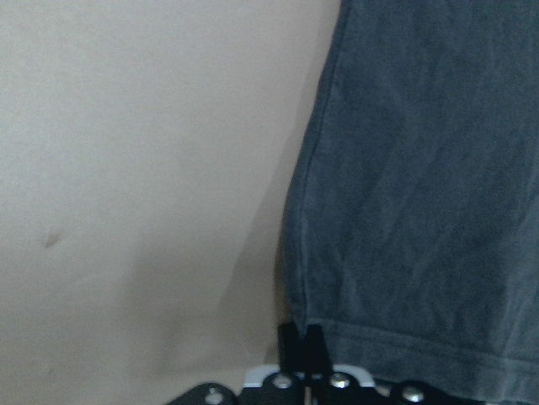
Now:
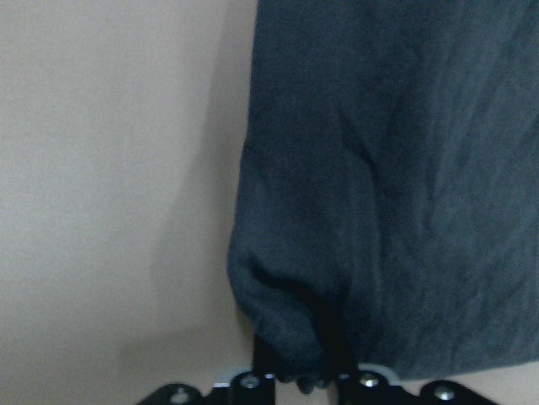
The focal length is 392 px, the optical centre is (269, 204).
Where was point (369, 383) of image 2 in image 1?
moved
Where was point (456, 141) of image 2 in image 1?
out of view
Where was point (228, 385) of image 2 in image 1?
on the gripper
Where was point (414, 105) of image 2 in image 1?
out of view
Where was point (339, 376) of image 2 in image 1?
on the gripper
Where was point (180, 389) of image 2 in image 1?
on the gripper
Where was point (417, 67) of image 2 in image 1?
out of view
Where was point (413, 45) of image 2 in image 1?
out of view
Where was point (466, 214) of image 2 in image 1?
out of view
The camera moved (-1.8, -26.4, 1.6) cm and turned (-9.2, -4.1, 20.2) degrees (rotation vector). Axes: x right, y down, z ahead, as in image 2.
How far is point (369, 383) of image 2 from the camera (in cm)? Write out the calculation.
Same point in image 1: it moved, so can't triangulate
Estimated depth ≈ 11.4 cm
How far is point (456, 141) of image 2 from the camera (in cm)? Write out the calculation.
Same point in image 1: out of view, so can't triangulate
Estimated depth ≈ 17.5 cm
